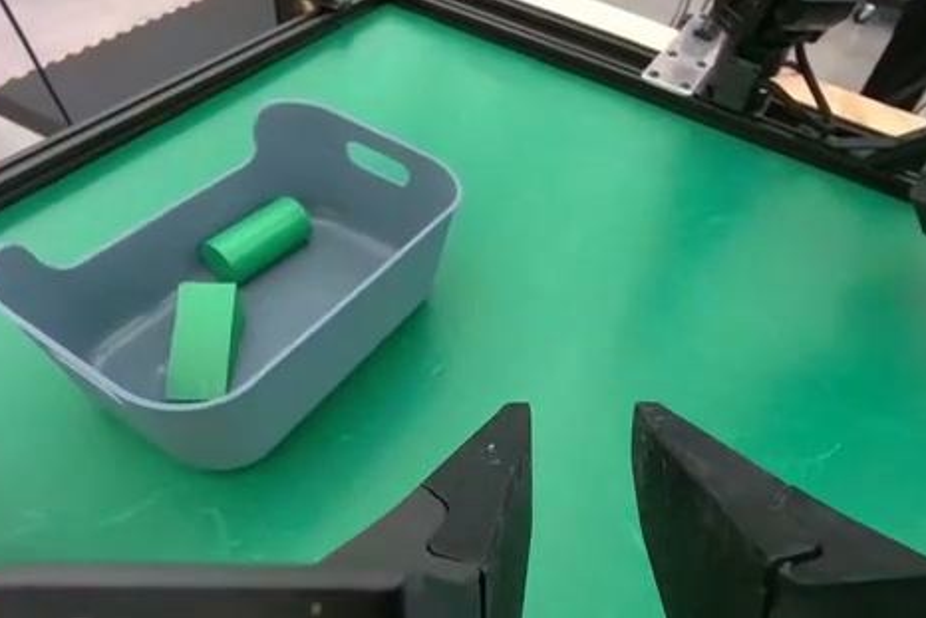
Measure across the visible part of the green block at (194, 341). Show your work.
Physical size ~ 3.4 cm
Edge pixels: (171, 338), (236, 347)
Apparent size = sqrt((236 - 171)**2 + (347 - 338)**2) = 66 px
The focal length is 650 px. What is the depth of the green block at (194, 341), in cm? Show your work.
Depth = focal length * physical size / apparent size = 650 * 3.4 / 66 = 33.5 cm
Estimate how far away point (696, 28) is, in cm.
66.5
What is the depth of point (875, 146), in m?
0.569
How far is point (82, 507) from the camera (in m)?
0.301
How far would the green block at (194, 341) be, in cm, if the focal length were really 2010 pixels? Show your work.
Depth = focal length * physical size / apparent size = 2010 * 3.4 / 66 = 103.5 cm
